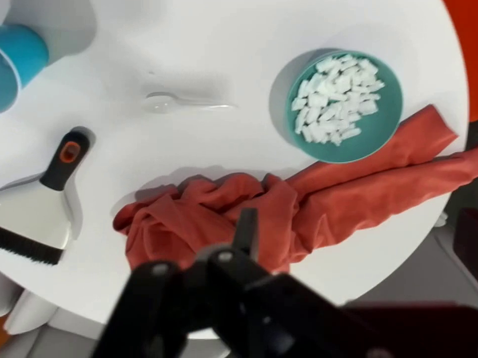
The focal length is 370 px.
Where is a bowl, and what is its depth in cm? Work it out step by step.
Location: (387, 109)
Endpoints: (287, 137), (396, 76)
Size in the image = sqrt((396 - 287)**2 + (137 - 76)**2) = 125 px
Physical size ~ 18.4 cm
Distance = focal length * physical size / size in the image = 370 * 18.4 / 125 = 54.5 cm
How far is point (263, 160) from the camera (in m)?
0.62
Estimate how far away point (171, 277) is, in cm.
10.4
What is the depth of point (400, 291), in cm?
103.9
